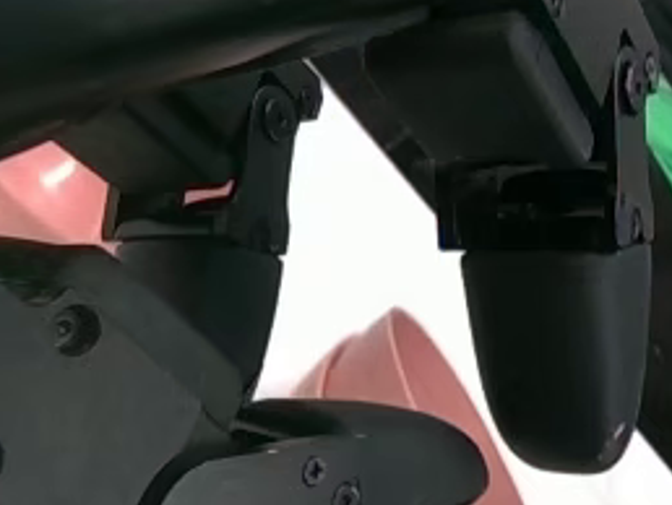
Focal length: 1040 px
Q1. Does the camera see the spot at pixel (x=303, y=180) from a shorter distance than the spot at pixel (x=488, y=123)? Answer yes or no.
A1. no

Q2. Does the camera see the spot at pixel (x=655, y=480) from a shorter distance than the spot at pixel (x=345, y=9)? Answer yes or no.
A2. no

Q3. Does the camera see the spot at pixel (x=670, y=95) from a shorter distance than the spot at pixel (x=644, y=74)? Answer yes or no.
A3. no

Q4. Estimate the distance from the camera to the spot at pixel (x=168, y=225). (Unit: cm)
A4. 13.1 cm

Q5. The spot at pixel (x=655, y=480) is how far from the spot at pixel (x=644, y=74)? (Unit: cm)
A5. 64.1 cm

